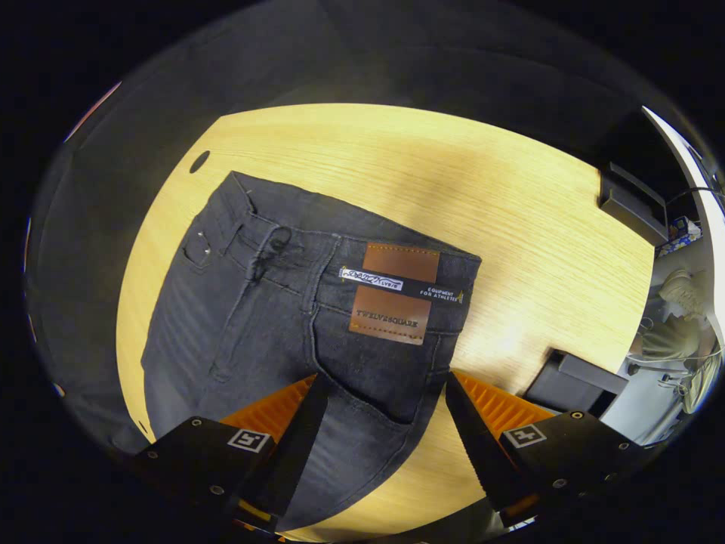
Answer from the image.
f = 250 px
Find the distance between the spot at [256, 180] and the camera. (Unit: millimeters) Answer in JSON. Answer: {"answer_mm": 244}
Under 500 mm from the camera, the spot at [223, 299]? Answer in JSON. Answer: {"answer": true}
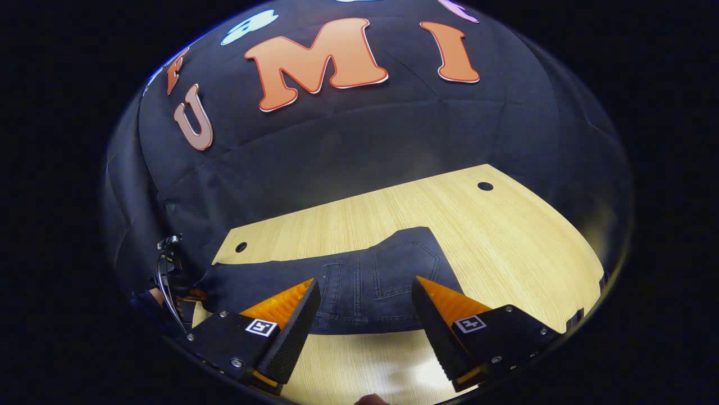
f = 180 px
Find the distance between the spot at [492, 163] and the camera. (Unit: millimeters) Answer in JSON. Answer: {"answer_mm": 546}
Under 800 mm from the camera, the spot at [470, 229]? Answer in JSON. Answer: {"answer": true}
